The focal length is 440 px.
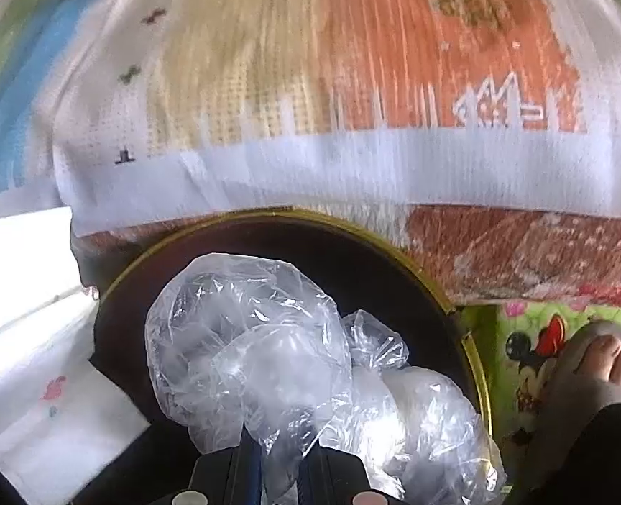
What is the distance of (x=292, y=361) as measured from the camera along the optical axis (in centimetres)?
11.6

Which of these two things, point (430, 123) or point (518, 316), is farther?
point (518, 316)

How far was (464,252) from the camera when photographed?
0.241 metres

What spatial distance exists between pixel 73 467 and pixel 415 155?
0.199 m

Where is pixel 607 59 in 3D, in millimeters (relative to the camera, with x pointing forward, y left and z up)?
(176, -155, 106)

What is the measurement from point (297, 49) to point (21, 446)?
0.213 m

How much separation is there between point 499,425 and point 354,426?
0.357 meters

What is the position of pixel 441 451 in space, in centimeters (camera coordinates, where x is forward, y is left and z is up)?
(12.6, -4.3, -6.2)

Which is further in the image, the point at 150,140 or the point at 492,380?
the point at 492,380

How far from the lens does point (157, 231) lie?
26.1 cm

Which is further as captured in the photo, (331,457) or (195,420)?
(195,420)

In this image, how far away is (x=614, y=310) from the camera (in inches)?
15.22

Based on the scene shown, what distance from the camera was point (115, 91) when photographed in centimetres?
23.1

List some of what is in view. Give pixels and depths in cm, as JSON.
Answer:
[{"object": "bedspread", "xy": [423, 72], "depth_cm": 19.2}]

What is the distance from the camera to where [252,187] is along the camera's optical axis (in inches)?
8.90

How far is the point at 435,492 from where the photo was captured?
0.122 m

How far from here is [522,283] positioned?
0.848 ft

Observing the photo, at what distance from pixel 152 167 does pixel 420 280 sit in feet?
0.493
